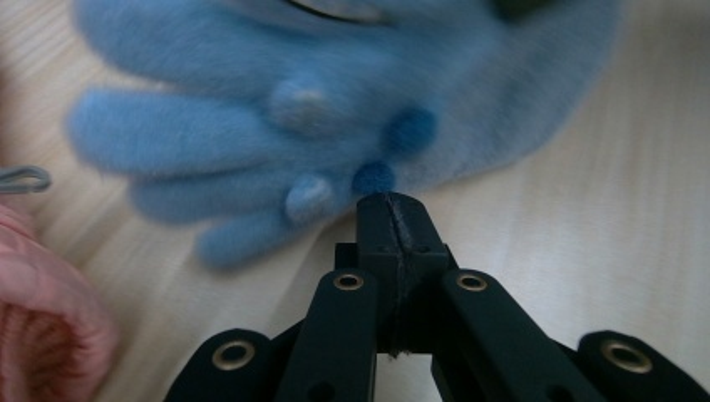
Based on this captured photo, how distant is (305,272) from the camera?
111 mm

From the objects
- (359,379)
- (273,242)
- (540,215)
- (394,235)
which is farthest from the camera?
(540,215)

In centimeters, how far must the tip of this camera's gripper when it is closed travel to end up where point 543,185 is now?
6.4

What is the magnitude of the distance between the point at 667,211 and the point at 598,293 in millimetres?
47

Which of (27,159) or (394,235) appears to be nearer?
(394,235)

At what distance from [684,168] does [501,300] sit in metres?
0.13

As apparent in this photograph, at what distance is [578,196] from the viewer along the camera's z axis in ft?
0.43

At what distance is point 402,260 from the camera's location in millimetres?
73

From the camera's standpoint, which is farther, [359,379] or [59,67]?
[59,67]

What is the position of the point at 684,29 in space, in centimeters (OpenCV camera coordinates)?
(16.5, -8.6, 18.1)

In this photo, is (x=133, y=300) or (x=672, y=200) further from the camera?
(x=672, y=200)

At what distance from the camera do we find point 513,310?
0.06m

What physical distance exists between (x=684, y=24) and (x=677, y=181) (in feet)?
0.34

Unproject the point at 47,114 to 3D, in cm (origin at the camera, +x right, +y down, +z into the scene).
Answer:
(-11.1, -3.1, 13.0)

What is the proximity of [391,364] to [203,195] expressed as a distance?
0.07m

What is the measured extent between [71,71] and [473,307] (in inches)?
6.59

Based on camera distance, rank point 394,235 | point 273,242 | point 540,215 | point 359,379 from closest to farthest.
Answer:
point 359,379 → point 394,235 → point 273,242 → point 540,215

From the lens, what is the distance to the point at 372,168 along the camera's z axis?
4.12 inches

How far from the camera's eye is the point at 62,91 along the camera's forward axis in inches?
5.34

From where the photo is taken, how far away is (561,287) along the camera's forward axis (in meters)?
0.12

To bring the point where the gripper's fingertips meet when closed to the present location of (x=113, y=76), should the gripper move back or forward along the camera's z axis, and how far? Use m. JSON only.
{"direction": "forward", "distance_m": 0.027}

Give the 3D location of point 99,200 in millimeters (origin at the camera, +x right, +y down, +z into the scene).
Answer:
(-83, 0, 117)

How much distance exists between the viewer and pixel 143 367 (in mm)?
96

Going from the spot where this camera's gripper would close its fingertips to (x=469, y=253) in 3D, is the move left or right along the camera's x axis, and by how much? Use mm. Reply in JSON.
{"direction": "right", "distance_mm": 28}

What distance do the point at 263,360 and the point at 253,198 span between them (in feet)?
0.18

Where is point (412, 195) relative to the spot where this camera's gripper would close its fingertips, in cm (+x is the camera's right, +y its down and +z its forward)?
(0.8, -0.9, 0.0)

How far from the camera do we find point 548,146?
0.14m
